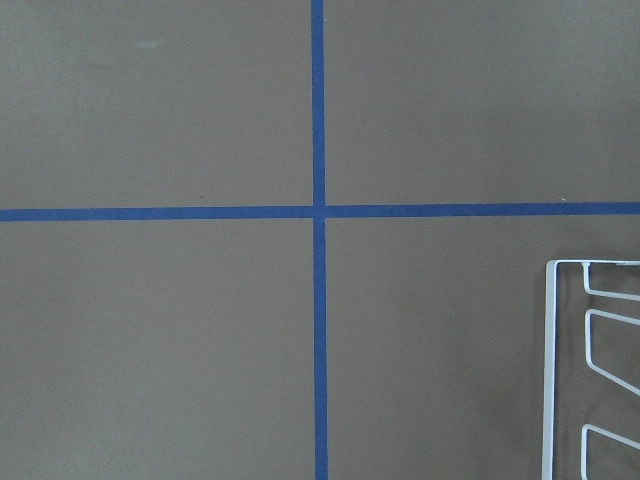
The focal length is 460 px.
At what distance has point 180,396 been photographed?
0.38 meters

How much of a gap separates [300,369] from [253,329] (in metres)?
0.05

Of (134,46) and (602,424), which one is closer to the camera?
(602,424)

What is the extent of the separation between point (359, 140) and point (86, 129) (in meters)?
0.23

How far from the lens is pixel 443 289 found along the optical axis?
0.38 meters

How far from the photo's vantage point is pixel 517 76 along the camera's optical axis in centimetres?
38.6

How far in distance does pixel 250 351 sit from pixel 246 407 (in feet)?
0.15

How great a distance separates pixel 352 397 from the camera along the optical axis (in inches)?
14.88

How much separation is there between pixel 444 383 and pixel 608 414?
132 mm

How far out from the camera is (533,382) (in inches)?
14.70

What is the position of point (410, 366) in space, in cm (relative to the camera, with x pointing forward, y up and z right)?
(37.7, -10.1, 7.3)

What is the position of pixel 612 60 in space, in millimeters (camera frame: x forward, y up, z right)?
(384, 151, 243)

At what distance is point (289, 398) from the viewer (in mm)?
379

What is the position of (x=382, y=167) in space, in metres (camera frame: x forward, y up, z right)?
(0.386, 0.062, 0.052)

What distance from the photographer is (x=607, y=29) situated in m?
0.39

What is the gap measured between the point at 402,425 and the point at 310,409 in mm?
75

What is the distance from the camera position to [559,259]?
377 millimetres

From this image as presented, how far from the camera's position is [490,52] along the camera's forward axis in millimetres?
387

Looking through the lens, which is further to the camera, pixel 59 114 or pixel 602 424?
pixel 59 114

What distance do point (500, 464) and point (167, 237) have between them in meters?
0.33
